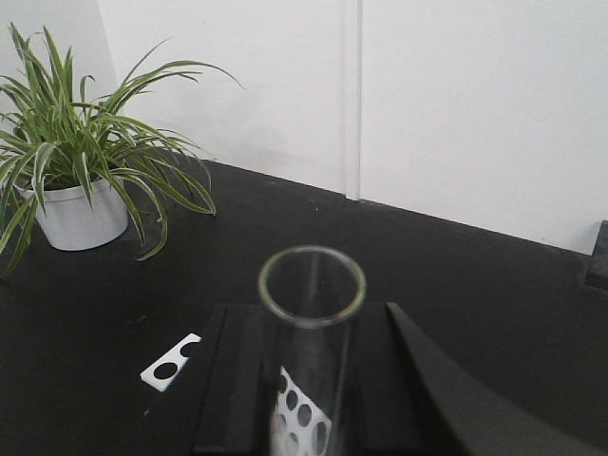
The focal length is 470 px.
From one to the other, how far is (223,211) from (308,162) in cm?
21.0

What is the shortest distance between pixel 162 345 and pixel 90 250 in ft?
1.009

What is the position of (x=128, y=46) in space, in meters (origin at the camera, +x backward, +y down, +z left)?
(-1.181, -0.416, 0.437)

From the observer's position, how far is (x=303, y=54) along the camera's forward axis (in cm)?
90.3

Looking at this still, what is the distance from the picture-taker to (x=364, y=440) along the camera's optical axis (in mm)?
74

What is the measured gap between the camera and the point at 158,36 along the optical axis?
3.633 ft

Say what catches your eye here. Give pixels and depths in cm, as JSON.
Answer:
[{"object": "white pot", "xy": [75, 214], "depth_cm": 79.6}, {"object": "rack", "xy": [172, 361], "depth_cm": 48.1}]

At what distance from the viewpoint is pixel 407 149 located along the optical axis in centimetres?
86.4

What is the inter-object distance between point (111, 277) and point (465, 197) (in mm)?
616

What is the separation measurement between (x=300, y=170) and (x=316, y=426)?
94.2 cm

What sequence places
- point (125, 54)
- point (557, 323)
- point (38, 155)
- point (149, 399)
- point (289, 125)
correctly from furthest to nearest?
point (125, 54) > point (289, 125) > point (38, 155) > point (557, 323) > point (149, 399)

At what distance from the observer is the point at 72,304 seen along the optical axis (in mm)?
712

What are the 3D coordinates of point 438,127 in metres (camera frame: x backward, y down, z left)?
(-0.812, -0.146, -0.232)

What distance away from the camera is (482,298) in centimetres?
67.9

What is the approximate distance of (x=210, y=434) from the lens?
73 mm

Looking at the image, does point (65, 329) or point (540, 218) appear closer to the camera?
point (65, 329)

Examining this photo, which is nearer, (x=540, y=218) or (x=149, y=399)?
(x=149, y=399)

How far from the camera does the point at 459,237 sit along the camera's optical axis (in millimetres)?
820
